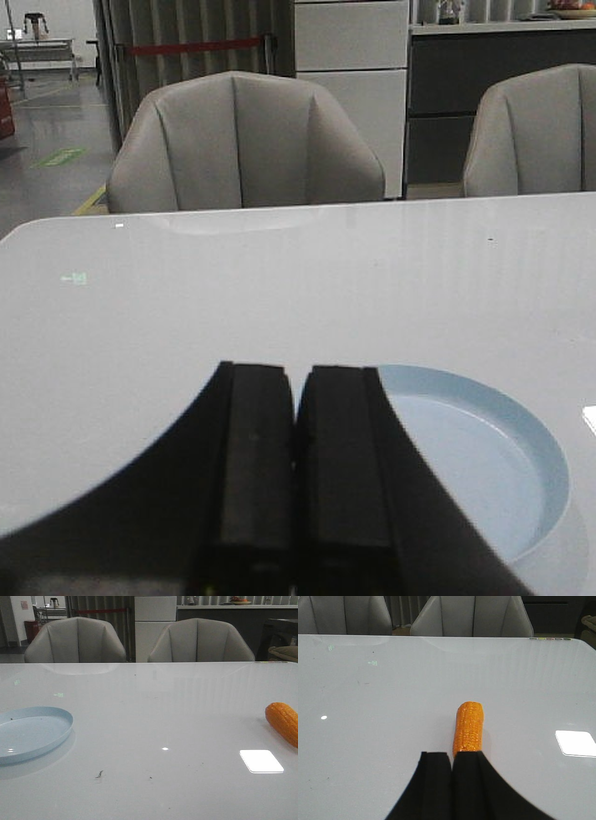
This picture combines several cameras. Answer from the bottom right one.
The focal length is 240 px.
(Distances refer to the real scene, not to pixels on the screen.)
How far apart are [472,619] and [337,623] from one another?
64.0 centimetres

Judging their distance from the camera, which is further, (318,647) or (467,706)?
(318,647)

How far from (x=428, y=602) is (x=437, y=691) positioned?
59.8 cm

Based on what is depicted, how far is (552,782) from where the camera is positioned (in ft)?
1.020

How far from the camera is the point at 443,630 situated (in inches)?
39.53

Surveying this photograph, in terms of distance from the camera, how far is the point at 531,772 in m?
0.326

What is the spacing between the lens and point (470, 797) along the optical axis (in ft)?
0.277

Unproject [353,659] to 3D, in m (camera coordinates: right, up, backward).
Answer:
(-0.265, 0.137, -0.688)

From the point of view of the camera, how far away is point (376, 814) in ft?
0.906

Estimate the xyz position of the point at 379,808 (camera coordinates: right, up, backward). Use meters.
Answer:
(-0.078, -0.116, -0.283)

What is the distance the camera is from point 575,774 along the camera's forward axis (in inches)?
12.64

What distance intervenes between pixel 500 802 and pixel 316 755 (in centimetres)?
35.3

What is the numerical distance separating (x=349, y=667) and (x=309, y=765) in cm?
35.6

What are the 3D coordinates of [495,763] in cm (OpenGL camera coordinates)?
(6.9, -7.7, -34.1)

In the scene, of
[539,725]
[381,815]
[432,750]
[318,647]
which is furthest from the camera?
[318,647]

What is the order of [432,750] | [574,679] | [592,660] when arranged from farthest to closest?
[592,660] > [574,679] > [432,750]

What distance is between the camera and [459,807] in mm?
81

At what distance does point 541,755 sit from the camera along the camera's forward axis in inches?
13.87

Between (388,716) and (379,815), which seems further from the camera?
(388,716)

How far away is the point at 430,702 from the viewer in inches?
19.01

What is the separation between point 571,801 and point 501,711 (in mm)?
199

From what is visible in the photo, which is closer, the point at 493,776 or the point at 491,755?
the point at 493,776

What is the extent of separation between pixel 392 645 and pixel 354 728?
1.471ft
